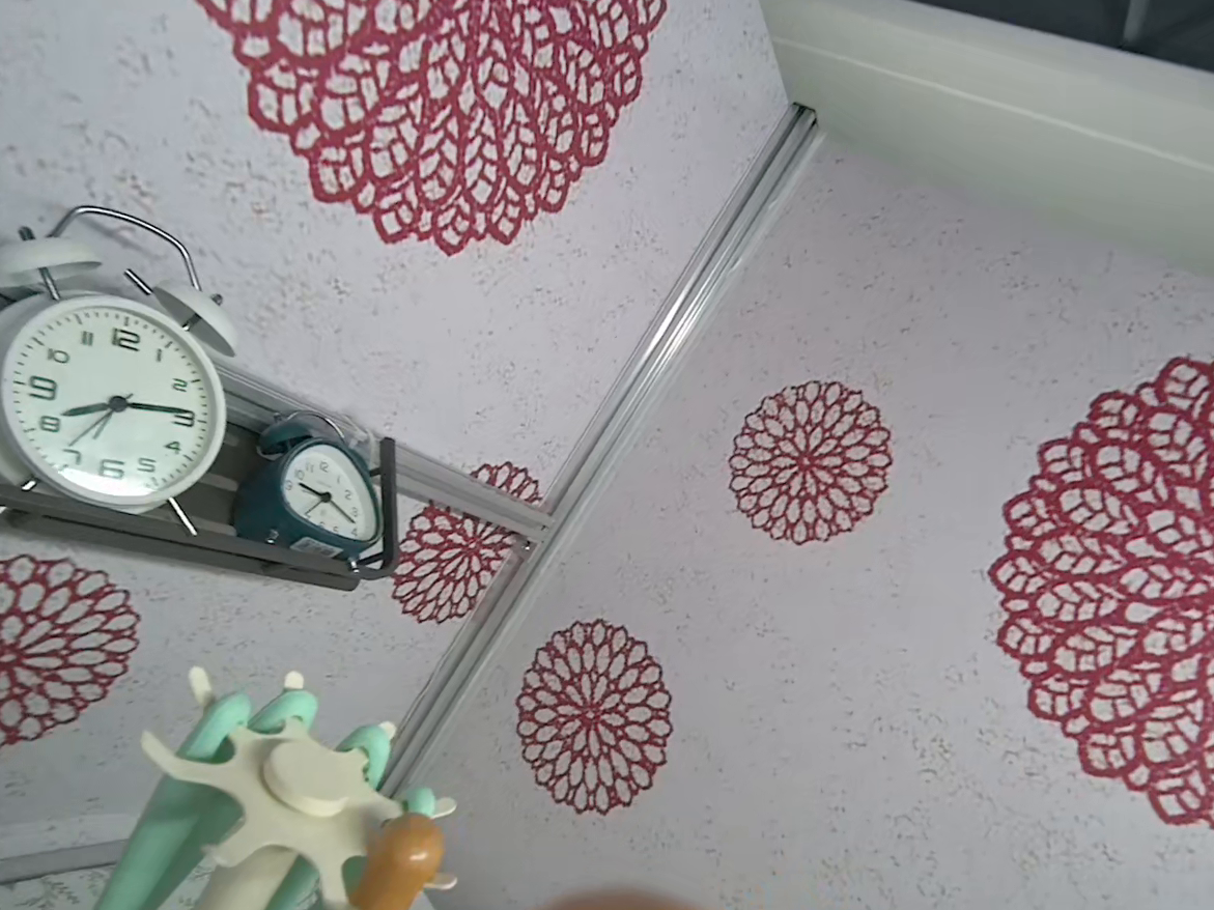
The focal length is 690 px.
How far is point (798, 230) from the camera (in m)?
0.77
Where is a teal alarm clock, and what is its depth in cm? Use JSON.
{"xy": [305, 506], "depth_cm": 47.7}
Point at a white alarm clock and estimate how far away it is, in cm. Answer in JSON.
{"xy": [90, 376], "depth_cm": 34.5}
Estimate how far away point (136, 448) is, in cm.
35.8
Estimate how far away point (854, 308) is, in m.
0.73
